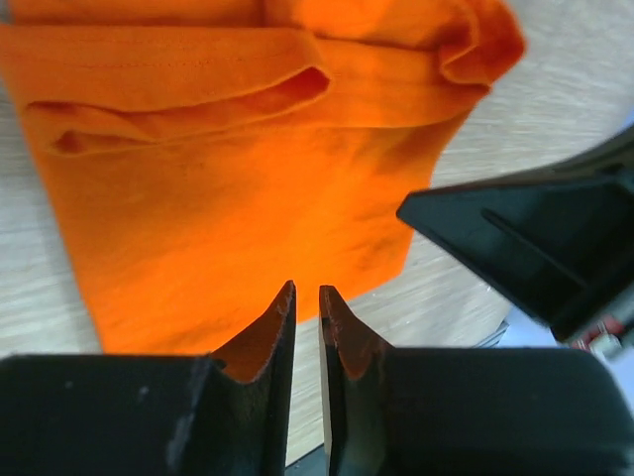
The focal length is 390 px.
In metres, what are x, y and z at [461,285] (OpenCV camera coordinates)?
(0.167, 0.052, 0.454)

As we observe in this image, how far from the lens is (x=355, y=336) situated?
0.090m

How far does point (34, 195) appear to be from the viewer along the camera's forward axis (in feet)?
0.434

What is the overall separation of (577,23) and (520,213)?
0.804 ft

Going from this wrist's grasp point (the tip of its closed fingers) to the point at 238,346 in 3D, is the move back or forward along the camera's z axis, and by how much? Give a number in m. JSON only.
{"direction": "back", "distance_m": 0.065}

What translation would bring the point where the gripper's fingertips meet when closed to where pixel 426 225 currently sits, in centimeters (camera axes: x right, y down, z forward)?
(5.2, -2.5, 2.6)

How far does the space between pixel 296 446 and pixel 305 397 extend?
0.086 meters

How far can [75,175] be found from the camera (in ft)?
0.410

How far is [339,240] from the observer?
0.761ft

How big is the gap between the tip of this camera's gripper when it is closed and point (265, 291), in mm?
68

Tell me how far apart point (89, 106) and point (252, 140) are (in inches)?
2.58

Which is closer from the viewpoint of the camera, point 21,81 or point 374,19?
point 21,81

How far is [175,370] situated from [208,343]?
0.585 ft

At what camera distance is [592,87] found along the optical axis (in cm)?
39.1

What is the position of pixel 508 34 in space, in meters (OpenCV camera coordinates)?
(0.085, -0.091, 0.171)

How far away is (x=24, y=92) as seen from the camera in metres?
0.097

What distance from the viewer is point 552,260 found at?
0.522 ft

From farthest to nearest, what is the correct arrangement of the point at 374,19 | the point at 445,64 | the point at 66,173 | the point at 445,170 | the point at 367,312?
the point at 367,312 → the point at 445,170 → the point at 445,64 → the point at 374,19 → the point at 66,173

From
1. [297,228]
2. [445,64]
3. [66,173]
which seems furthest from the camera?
[297,228]

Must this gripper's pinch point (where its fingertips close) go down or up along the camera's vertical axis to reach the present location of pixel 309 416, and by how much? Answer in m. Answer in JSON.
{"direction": "down", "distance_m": 0.153}

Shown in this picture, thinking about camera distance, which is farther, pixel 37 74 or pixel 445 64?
pixel 445 64

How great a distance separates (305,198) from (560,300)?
122mm

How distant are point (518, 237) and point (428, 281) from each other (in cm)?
22.9

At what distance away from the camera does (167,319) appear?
178mm

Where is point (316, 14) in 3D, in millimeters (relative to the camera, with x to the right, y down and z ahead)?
(-1, -81, 139)

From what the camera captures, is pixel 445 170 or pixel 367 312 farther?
pixel 367 312

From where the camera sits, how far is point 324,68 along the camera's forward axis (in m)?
0.128
